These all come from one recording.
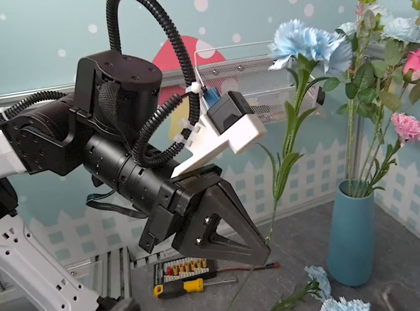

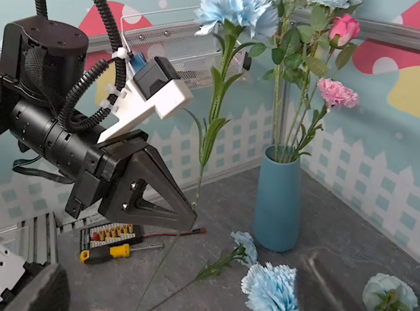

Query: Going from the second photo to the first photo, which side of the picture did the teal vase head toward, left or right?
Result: Right
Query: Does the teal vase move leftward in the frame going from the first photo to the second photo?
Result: Yes
